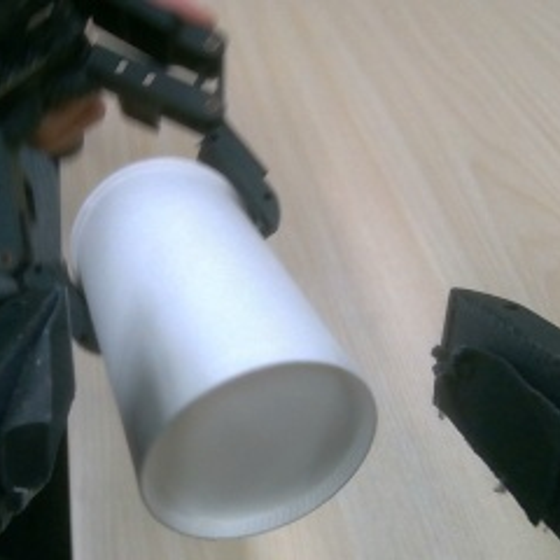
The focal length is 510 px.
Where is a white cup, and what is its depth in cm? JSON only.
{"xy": [246, 407], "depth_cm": 10.8}
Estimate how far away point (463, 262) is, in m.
0.259
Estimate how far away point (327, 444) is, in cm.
12.1
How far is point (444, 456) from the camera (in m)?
0.211
